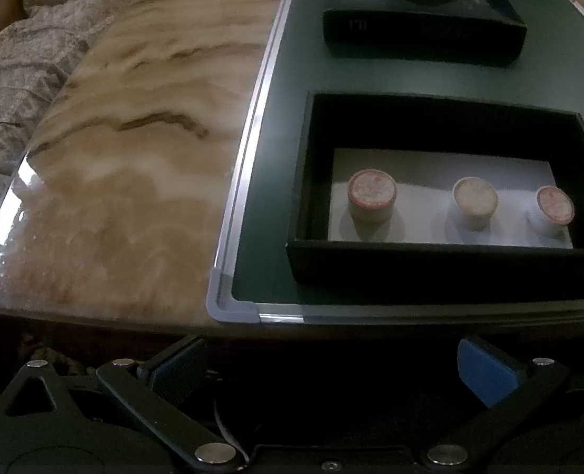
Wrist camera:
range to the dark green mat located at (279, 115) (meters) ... 0.394
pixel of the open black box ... (453, 268)
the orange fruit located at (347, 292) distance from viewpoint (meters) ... not in the image
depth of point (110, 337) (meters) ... 0.334
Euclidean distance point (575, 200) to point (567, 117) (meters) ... 0.078
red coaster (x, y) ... not in the image
